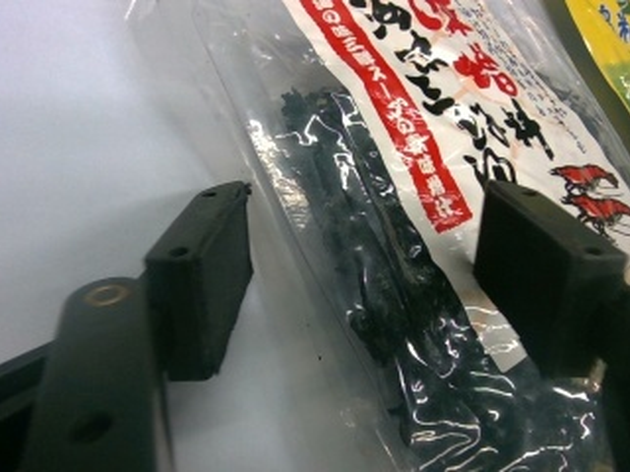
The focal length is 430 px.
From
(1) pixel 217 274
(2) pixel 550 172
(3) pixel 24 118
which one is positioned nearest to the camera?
(1) pixel 217 274

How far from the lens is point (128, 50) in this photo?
11.1cm

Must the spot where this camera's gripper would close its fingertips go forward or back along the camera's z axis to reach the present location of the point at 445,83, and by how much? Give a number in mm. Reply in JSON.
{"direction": "forward", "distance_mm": 19}

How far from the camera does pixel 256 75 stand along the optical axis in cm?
11.1

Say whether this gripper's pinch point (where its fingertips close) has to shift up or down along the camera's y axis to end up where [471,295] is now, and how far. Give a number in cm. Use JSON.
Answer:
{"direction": "down", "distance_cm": 1.9}

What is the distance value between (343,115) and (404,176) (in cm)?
2.1

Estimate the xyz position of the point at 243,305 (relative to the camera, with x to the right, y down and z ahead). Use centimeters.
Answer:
(-1.7, 1.6, 10.1)

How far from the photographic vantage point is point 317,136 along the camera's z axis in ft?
0.34

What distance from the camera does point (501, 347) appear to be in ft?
0.32

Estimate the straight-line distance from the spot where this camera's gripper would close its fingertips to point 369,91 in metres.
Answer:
0.03

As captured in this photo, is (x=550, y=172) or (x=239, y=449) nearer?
(x=239, y=449)

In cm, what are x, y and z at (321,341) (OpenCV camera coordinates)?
(0.2, 2.6, 10.5)

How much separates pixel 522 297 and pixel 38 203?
10.0 centimetres

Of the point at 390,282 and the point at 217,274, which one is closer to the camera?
the point at 217,274

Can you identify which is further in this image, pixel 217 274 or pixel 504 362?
pixel 504 362

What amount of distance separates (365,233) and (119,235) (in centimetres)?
5.4

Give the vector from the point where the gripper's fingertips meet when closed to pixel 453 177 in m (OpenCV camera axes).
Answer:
(0.026, -0.011, 0.003)

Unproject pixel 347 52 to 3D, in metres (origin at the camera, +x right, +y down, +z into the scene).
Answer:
(0.009, -0.050, 0.116)

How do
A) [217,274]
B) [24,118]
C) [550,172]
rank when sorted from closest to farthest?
[217,274] < [24,118] < [550,172]

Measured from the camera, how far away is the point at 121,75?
108 mm

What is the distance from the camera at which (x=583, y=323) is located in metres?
0.07

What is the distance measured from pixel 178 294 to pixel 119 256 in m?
0.03

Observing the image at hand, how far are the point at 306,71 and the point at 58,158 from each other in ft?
0.20

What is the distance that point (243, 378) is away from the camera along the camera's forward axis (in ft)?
0.32

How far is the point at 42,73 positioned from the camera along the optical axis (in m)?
0.10

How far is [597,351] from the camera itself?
7.1cm

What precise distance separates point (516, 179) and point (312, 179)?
0.06 meters
